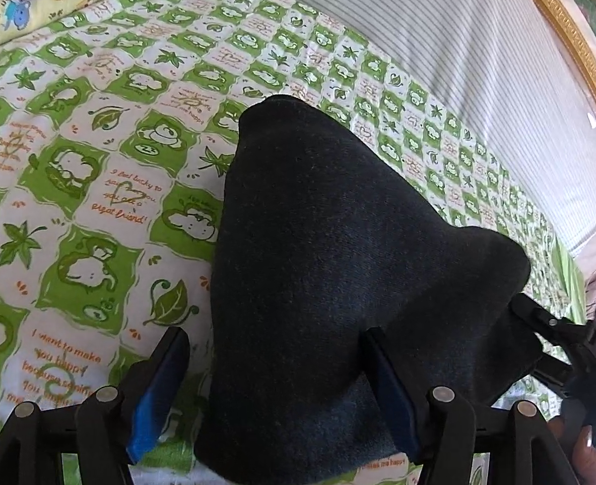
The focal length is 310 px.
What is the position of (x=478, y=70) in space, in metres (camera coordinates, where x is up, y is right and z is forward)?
(0.291, 0.312, 0.404)

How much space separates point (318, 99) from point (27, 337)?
313 mm

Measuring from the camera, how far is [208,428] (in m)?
0.09

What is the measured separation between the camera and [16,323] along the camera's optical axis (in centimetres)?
8.1

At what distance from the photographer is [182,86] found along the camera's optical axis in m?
0.20

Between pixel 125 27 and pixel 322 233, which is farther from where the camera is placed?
pixel 125 27

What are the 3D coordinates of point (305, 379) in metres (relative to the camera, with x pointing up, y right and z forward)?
(-0.044, 0.003, 0.093)

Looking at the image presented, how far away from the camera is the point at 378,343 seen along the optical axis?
0.10 m

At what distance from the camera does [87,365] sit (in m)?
0.09

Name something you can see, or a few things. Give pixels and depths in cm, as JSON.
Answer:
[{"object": "dark pants", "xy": [331, 275], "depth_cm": 10.5}, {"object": "striped padded headboard", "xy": [407, 2], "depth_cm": 33.9}]

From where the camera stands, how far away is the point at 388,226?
127 millimetres

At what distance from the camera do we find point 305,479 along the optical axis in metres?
0.09

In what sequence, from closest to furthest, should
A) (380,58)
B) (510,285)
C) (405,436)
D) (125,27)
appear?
(405,436) < (510,285) < (125,27) < (380,58)

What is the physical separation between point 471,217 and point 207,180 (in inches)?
14.14

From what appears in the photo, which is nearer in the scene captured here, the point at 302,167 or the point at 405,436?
the point at 405,436

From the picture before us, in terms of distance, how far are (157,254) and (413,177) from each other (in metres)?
0.30

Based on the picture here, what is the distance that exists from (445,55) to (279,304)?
1.655ft

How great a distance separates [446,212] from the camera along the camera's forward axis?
35.0cm
